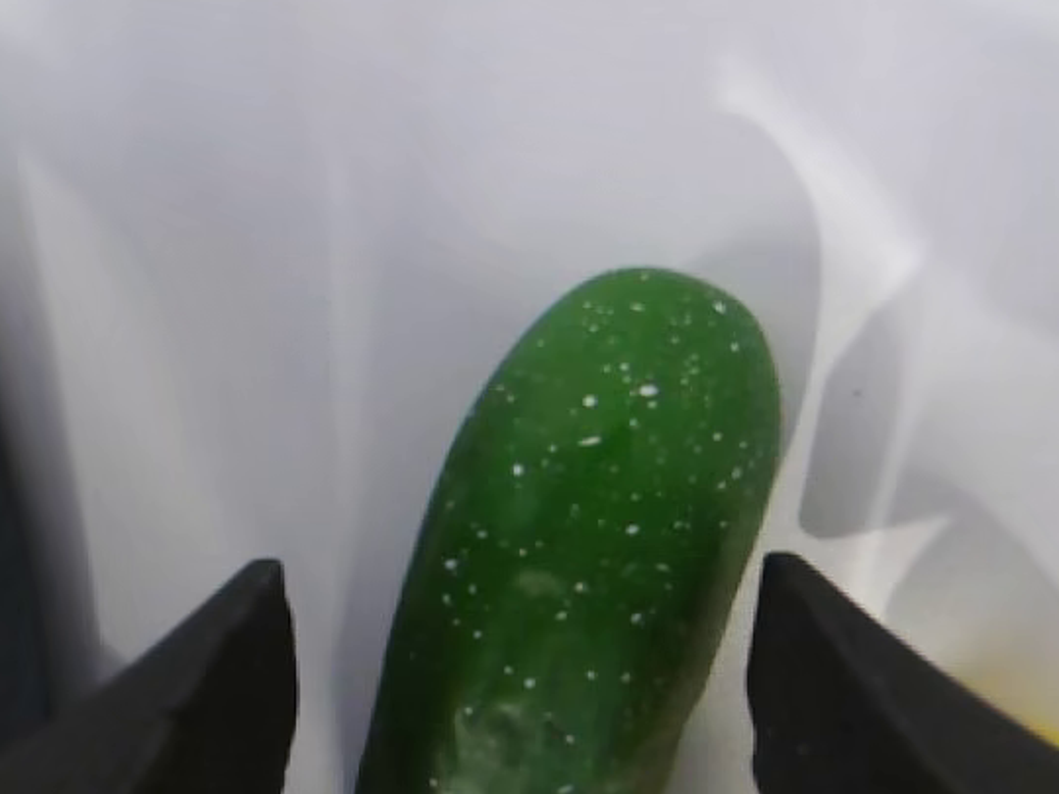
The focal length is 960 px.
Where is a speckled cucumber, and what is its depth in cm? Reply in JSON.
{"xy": [581, 634], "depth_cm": 11.6}
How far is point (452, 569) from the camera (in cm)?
12.2
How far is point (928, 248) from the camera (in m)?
0.123
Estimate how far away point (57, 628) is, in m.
0.236
